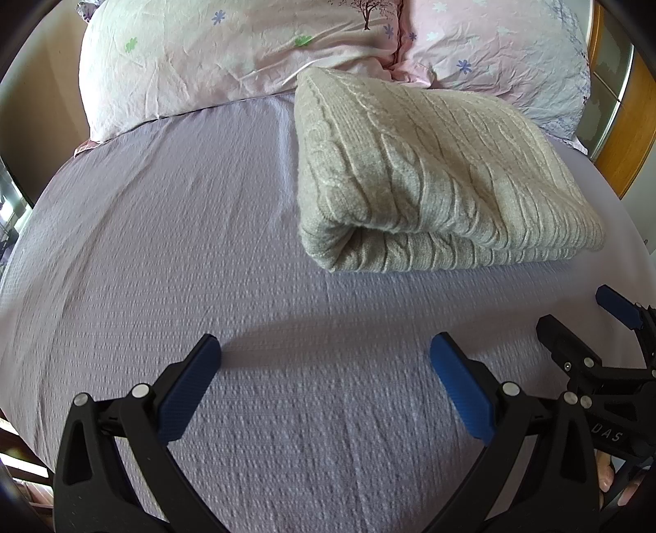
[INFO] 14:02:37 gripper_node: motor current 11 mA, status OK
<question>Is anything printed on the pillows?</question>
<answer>Yes, they have a printed pattern that includes small flowers.</answer>
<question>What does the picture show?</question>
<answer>A folded cream cable-knit item lies on a bed with a pale purple sheet and floral pillows, with black and blue gripper jaws in the foreground.</answer>
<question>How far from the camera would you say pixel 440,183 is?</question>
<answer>8.9 cm</answer>
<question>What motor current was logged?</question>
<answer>The logged motor current was 11 mA.</answer>
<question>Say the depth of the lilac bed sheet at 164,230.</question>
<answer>15.1 cm</answer>
